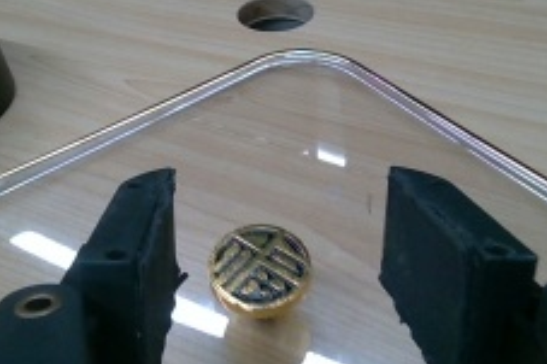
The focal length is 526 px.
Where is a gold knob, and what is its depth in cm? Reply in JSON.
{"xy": [261, 271], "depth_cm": 16.4}
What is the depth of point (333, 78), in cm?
28.4
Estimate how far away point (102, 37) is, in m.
0.338
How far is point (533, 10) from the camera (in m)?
0.318
